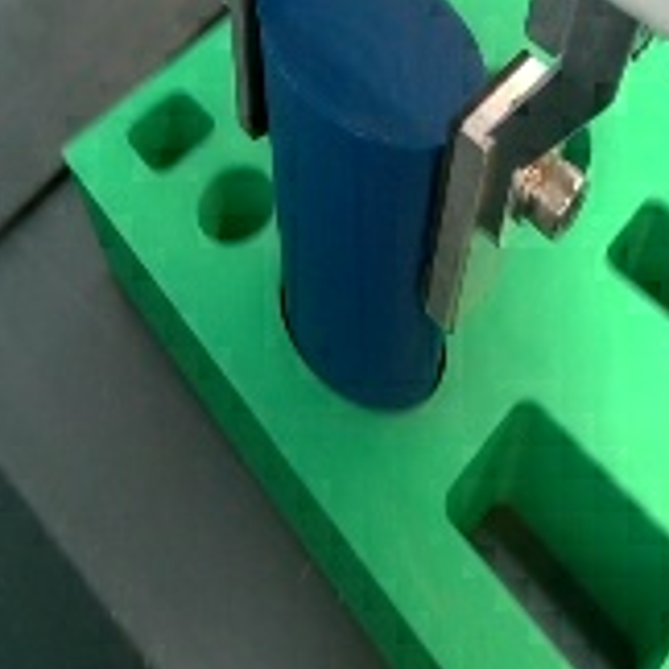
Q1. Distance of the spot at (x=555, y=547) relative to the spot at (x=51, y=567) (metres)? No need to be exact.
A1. roughly 0.16 meters

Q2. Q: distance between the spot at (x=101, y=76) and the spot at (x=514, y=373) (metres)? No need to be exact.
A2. roughly 0.22 meters

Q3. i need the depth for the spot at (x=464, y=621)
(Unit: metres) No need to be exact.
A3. roughly 0.15 meters

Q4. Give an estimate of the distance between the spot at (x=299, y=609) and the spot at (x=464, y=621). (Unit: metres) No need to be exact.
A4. roughly 0.07 meters

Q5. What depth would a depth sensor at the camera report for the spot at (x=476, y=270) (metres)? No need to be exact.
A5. roughly 0.13 meters

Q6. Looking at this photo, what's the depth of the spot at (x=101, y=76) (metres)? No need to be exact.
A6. roughly 0.30 meters

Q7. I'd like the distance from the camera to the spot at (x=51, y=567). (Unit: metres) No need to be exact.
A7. roughly 0.20 meters

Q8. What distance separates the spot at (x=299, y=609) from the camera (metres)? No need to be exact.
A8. roughly 0.20 meters

